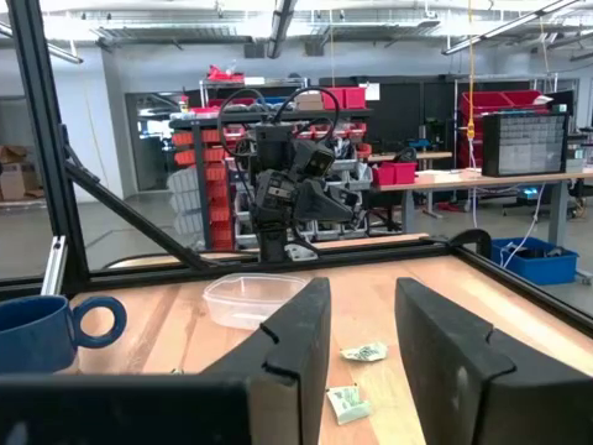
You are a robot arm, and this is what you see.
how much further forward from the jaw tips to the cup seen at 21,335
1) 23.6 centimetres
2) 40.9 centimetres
1
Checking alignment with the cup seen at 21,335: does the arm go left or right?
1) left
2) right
1
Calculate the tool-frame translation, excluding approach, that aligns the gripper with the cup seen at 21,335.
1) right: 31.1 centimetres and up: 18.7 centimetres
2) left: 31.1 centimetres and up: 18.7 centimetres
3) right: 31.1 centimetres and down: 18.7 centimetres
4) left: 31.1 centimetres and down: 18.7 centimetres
4
